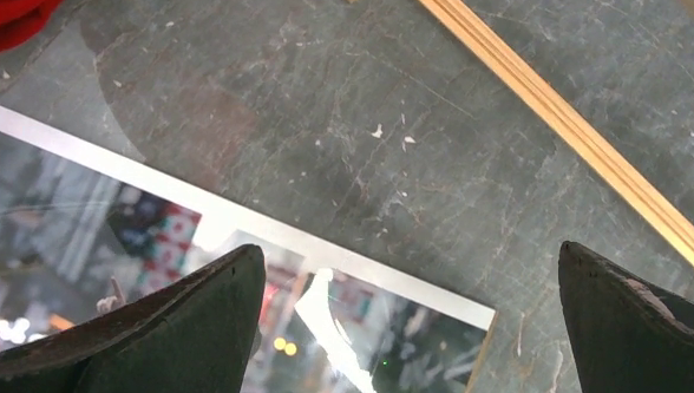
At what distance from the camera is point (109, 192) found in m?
0.395

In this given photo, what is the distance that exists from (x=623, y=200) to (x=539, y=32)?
0.152 m

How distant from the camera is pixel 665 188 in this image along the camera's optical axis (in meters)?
0.383

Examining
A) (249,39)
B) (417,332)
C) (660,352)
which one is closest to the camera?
(660,352)

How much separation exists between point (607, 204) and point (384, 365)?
0.704ft

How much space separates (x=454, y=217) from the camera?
1.273 ft

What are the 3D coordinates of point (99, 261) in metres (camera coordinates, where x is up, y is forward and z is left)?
(-0.047, 0.392, 0.175)

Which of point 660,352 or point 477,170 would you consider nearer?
point 660,352

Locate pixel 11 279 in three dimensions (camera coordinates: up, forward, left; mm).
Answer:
(-58, 394, 235)

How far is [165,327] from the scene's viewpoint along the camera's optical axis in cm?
9.5

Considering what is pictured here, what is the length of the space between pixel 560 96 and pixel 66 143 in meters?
0.375

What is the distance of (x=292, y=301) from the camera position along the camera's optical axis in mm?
384

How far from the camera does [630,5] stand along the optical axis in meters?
0.395

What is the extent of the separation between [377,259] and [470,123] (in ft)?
0.421

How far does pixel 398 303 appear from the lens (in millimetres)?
380

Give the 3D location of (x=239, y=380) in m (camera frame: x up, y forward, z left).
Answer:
(-0.045, 0.131, 0.026)

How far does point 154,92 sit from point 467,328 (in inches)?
11.61

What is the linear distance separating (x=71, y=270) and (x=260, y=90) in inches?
7.36

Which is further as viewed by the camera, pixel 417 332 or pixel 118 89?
pixel 118 89

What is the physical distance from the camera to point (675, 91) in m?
0.388

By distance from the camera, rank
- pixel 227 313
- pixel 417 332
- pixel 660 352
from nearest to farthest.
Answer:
pixel 660 352 → pixel 227 313 → pixel 417 332

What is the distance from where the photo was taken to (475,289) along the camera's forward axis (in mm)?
384

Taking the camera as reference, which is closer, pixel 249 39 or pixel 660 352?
pixel 660 352
